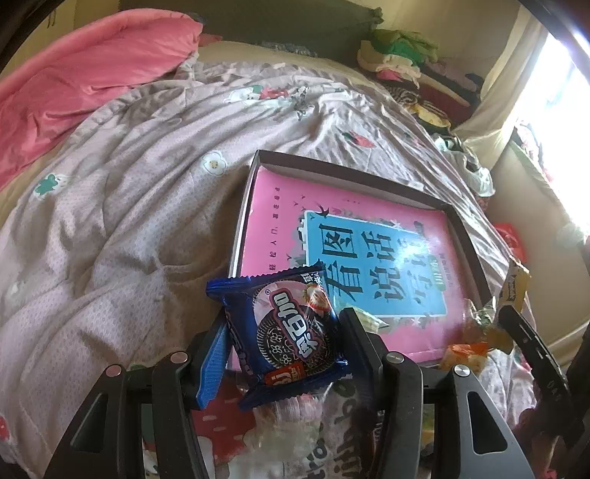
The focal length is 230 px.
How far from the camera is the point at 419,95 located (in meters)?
1.211

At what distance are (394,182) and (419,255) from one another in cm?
10.2

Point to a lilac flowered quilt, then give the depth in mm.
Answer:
[123, 219], 173 mm

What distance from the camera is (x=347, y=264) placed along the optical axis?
0.729 ft

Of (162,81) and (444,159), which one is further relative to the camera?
(444,159)

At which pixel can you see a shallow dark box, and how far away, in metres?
(317, 164), 0.271 metres

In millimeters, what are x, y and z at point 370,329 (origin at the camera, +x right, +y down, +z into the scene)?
(56, 65, 157)

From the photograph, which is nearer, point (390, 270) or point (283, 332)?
point (283, 332)

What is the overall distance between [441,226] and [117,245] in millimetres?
395

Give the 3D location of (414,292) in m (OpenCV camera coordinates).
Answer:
(0.127, 0.055, 0.221)

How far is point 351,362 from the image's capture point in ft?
0.293

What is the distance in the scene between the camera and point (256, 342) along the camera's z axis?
94mm

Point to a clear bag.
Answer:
[286, 420]

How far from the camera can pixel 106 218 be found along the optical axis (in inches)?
6.69

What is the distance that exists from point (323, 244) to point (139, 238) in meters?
0.171

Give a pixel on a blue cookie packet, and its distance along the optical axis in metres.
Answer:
(283, 333), 0.097 metres

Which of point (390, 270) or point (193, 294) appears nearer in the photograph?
point (193, 294)

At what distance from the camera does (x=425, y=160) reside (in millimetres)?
467

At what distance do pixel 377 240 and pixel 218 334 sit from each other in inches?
8.23

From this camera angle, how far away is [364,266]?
8.87 inches

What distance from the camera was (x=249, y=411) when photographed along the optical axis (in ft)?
0.382
